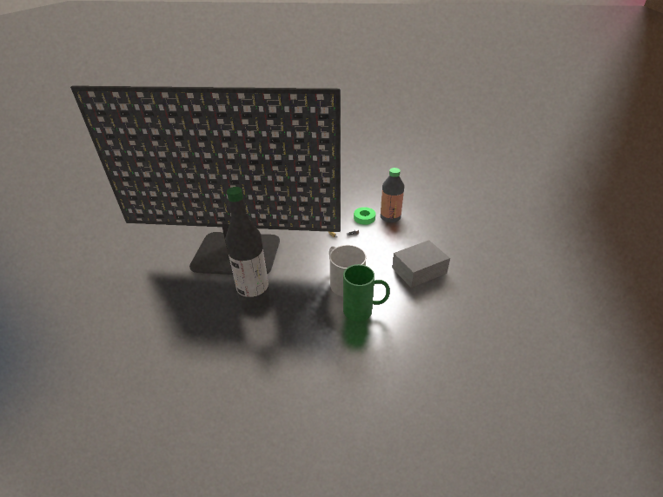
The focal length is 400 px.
Which one is farther, camera-wise: the spot at pixel (x=64, y=100) or the box at (x=421, y=263)? Answer in a sentence. Between the spot at pixel (x=64, y=100) and the box at (x=421, y=263), the one lying at greater depth is the spot at pixel (x=64, y=100).
The bottle at (x=392, y=196) is how far from the camera? Tell me briefly. The bottle at (x=392, y=196) sits 115.5 cm from the camera.
Measure how far the box at (x=421, y=263) and the spot at pixel (x=36, y=359) are from each other. Answer in a sentence. Between the box at (x=421, y=263) and the spot at pixel (x=36, y=359), the distance is 88.0 cm.
What is the distance between the camera and the monitor at (x=215, y=151)? Answer in a sentence. From the lens, the monitor at (x=215, y=151) is about 90.7 cm away.
In terms of depth, which comes first from the camera: the spot at pixel (x=363, y=416) or the spot at pixel (x=424, y=278)? Answer in a sentence. Between the spot at pixel (x=424, y=278) and the spot at pixel (x=363, y=416), the nearer to the camera turns out to be the spot at pixel (x=363, y=416).
Distance of the spot at pixel (x=351, y=186) from the lens? Answer in a sentence. Measured from the camera, the spot at pixel (x=351, y=186) is 138.2 cm away.
